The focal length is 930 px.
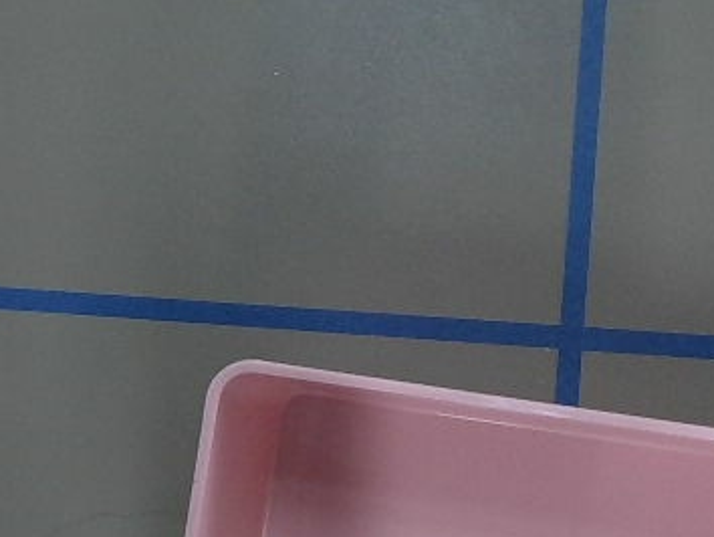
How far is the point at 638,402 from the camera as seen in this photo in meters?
0.40

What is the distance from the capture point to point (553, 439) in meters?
0.40

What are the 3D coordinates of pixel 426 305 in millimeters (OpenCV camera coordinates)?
(31, 17, 412)

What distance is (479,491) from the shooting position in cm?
39.8

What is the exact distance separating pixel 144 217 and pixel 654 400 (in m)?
0.24

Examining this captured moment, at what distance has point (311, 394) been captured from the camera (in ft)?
1.34

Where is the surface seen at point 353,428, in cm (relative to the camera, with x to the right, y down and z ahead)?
(-0.1, 7.0, 40.5)

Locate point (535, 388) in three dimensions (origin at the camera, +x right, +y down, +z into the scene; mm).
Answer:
(77, 52, 404)

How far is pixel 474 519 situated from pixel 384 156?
16.4 cm

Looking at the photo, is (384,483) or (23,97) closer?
(384,483)

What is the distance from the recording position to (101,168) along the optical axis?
0.43m

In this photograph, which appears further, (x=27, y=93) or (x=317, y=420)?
(x=27, y=93)

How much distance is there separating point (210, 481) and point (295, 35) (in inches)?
8.47

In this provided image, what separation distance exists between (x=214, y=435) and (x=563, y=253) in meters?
0.18

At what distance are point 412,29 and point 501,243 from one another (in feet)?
0.34

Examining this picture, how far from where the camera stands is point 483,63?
42.2 cm

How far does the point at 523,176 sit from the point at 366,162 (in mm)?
69

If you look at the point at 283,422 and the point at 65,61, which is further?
the point at 65,61

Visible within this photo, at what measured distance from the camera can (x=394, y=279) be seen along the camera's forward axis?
0.41 metres

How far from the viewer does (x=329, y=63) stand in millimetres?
428

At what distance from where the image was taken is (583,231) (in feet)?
1.35
